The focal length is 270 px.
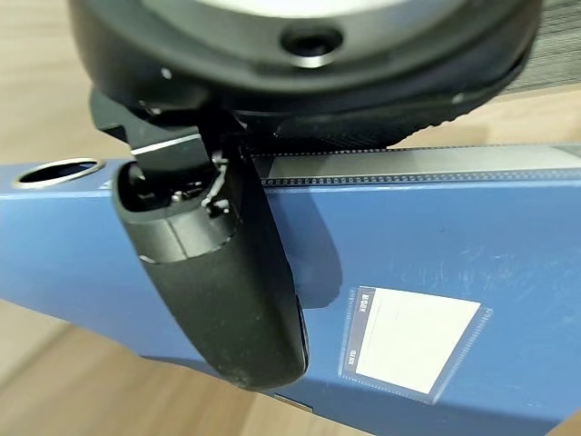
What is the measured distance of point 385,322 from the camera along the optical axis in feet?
0.33

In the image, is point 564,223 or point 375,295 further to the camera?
point 375,295

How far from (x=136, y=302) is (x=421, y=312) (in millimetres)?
130

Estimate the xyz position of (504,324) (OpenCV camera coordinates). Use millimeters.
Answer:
(71, 32, 90)

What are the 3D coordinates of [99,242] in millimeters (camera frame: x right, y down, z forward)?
(-73, 6, 105)

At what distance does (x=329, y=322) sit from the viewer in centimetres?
10.5

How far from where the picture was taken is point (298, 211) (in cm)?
7.3

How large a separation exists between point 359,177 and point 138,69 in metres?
0.05

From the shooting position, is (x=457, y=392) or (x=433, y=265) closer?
(x=433, y=265)

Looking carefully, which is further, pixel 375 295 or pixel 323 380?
pixel 323 380

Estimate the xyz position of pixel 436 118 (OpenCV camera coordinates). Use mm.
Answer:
(32, -24, 61)

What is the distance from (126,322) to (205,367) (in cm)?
6.7

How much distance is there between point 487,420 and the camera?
0.14m

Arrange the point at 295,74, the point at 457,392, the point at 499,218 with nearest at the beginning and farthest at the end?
1. the point at 295,74
2. the point at 499,218
3. the point at 457,392

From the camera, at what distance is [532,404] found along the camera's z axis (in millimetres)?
118

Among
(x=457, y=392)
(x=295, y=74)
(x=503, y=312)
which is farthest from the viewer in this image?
(x=457, y=392)

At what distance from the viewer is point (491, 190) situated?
0.06 m

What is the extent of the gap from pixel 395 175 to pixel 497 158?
24 mm

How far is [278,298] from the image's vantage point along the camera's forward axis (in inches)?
2.64

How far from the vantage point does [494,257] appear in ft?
0.24

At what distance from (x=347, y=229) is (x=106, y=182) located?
8.0 centimetres

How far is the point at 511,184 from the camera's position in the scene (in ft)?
0.20

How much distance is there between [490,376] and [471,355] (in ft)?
0.06
